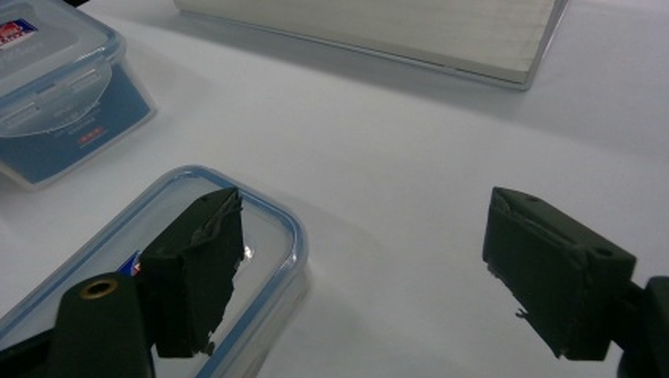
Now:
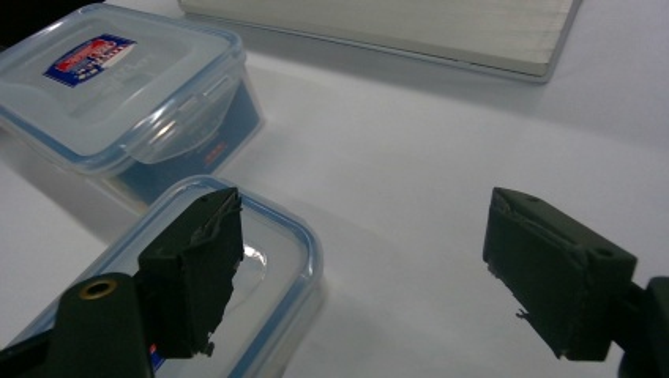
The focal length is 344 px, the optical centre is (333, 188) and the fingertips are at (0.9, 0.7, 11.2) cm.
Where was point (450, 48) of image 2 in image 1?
[437, 53]
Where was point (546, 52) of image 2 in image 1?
[527, 61]
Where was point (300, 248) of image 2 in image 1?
[286, 235]
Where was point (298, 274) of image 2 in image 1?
[283, 261]
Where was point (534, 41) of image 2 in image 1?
[515, 50]
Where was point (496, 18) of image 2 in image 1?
[481, 27]
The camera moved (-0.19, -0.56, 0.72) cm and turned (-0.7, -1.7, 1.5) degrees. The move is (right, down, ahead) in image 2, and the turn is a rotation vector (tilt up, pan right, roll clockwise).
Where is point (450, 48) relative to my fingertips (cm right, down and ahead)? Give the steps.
Same point in image 1: (437, 53)
Lens distortion: small
Corrected for the turn = (437, 53) rotated by (0.7, 1.7, -1.5) degrees = (445, 44)
Parallax in x = 445 - 450 = -5 px, too small to triangulate
Depth by eye ≈ 25.9 cm
Right of the camera ≈ 8.8 cm
Down from the camera ≈ -10.7 cm
From the fingertips = (right, down, depth) - fingertips = (8.8, -10.7, 25.9) - (0.9, 0.7, 11.2) = (7.9, -11.4, 14.7) cm
Between the fingers? no
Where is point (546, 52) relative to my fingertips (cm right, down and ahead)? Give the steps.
Same point in image 1: (527, 61)
Lens distortion: small
Corrected for the turn = (527, 61) rotated by (0.7, 1.7, -1.5) degrees = (538, 49)
Parallax in x = 538 - 546 = -8 px, too small to triangulate
Depth by eye ≈ 23.7 cm
Right of the camera ≈ 14.8 cm
Down from the camera ≈ -9.5 cm
From the fingertips = (right, down, depth) - fingertips = (14.8, -9.5, 23.7) - (0.9, 0.7, 11.2) = (13.9, -10.2, 12.5) cm
Between the fingers? no
